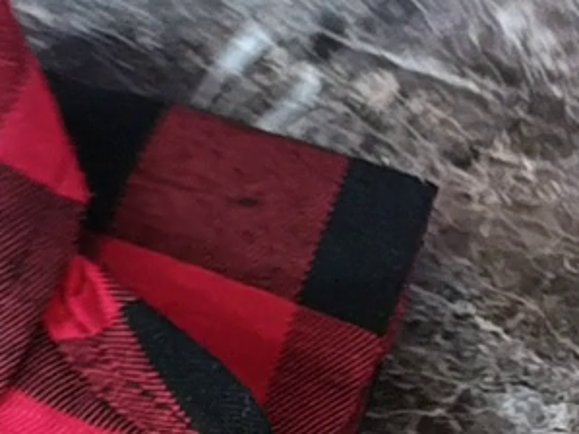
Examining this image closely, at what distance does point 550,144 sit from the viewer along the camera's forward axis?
0.454 feet

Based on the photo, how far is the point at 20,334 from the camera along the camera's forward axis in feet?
0.32

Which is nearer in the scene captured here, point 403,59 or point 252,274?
point 252,274

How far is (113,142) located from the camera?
0.11 meters

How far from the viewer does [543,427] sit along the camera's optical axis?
135mm

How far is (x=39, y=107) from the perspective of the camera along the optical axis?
3.95 inches

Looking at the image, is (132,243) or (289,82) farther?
(289,82)

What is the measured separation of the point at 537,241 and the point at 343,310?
0.06 m

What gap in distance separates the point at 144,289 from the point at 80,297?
0.034 feet

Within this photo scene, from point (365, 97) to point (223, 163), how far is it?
49 millimetres

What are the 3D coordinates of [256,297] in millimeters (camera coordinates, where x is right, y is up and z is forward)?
(-5, -12, 103)

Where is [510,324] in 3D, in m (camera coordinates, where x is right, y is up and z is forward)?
(0.048, -0.024, 0.138)

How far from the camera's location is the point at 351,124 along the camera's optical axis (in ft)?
0.47

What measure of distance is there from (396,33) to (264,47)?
0.099 feet

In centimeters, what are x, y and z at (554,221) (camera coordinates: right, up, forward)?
(5.8, -0.2, 13.7)

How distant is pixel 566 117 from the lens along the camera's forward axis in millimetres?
138

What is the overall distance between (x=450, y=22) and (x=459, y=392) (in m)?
0.08

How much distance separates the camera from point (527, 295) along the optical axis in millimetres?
137

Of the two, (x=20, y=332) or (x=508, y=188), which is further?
(x=508, y=188)

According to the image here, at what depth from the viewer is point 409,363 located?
140 mm

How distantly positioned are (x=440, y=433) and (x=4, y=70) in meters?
0.11
